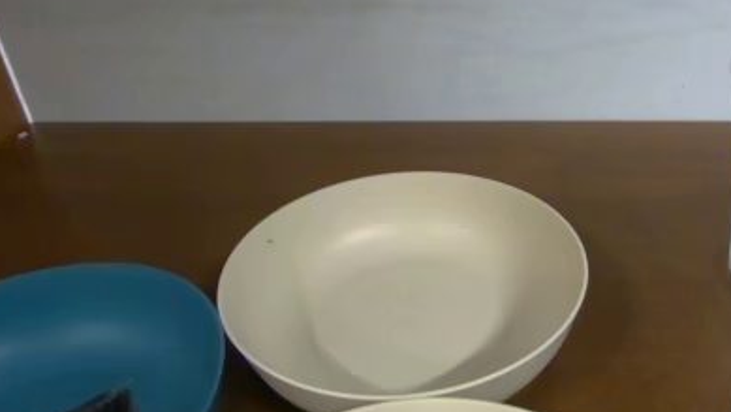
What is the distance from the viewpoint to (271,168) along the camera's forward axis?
57.4cm

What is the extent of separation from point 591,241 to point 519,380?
167 millimetres

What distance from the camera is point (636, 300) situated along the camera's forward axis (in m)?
0.359

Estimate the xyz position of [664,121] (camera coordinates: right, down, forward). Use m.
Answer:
(0.297, -0.084, 0.574)

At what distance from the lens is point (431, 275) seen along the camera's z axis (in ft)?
1.306

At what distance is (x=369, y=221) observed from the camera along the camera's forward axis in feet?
1.400

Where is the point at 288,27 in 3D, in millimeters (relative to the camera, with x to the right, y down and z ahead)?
(-74, -176, 616)

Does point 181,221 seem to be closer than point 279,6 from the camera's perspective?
Yes

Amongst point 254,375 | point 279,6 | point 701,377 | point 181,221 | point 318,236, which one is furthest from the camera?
point 279,6

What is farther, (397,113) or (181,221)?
(397,113)

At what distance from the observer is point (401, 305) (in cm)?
37.8

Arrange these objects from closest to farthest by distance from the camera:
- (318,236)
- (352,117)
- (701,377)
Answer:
(701,377), (318,236), (352,117)

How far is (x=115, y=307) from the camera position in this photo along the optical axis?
0.366 metres

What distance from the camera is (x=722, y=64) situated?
53.4 centimetres

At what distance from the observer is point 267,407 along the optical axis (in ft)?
1.071

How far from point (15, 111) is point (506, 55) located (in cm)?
53.6

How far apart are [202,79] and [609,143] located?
42.2 centimetres

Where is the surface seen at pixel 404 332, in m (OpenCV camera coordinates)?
(0.024, 0.074, 0.359)

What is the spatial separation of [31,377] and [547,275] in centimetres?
29.3

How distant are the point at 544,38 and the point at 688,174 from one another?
0.185m

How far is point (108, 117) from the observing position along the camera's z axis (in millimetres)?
719

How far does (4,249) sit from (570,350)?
0.428 metres

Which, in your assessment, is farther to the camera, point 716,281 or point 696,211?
point 696,211
